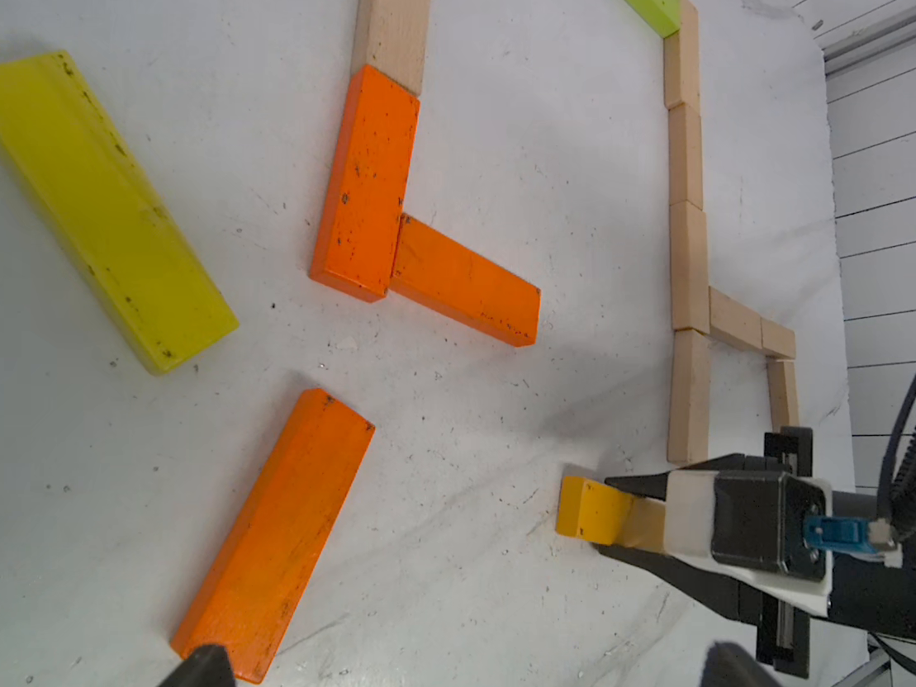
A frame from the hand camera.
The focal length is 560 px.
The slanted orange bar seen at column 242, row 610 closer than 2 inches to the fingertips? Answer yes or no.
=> no
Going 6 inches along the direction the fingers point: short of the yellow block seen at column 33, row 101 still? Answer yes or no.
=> no
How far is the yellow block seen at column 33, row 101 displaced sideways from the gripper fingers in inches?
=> 4.5 inches to the left
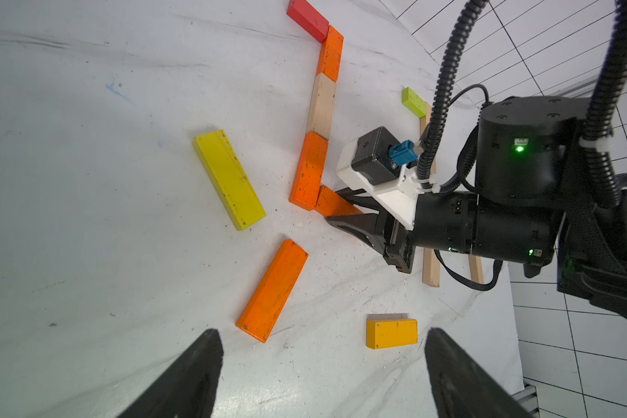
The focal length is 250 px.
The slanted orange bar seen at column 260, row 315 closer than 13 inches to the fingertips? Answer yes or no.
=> yes
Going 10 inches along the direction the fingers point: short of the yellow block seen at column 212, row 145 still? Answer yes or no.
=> no
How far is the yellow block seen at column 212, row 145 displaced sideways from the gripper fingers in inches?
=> 3.8 inches to the left
